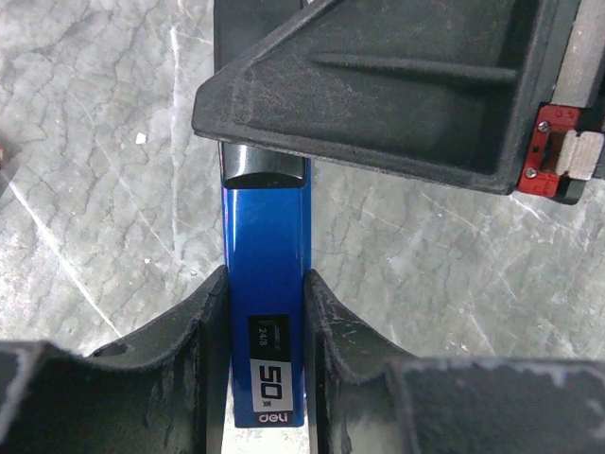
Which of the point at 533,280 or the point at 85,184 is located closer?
the point at 85,184

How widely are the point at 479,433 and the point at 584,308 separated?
0.22 m

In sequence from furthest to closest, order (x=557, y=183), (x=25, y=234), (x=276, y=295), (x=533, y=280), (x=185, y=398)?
(x=533, y=280)
(x=25, y=234)
(x=276, y=295)
(x=557, y=183)
(x=185, y=398)

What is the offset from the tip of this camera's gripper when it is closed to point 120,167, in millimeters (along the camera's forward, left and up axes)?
(7, 59, 41)

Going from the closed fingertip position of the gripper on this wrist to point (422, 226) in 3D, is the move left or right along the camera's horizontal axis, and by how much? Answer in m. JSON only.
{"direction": "right", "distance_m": 0.066}

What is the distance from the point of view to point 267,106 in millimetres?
104

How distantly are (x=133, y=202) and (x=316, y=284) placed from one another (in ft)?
0.27

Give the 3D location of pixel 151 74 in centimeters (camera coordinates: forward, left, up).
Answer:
(15.9, 6.0, 6.1)

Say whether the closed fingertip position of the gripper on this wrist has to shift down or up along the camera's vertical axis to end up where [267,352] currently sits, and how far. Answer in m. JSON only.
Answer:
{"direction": "down", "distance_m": 0.020}

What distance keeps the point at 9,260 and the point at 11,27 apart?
87mm

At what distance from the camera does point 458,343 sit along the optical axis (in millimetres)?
191

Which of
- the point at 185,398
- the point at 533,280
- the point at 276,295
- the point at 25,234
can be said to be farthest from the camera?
the point at 533,280

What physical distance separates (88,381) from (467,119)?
0.300 feet

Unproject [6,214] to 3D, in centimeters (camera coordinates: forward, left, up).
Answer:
(14.6, 11.0, 0.5)

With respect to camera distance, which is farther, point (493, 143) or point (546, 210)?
point (546, 210)

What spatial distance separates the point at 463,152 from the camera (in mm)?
97

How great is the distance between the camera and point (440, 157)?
0.322ft

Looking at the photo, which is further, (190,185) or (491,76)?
(190,185)

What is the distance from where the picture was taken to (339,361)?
6.7 centimetres

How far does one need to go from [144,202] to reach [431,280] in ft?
0.42

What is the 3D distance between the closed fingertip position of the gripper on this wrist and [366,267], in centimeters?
5.1

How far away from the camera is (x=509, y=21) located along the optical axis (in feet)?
0.29

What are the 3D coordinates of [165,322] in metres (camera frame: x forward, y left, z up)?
(0.093, 0.032, -0.022)

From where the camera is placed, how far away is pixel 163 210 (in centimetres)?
16.0

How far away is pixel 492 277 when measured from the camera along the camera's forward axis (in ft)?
0.64

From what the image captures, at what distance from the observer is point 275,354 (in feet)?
0.40

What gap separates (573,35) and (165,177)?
0.13m
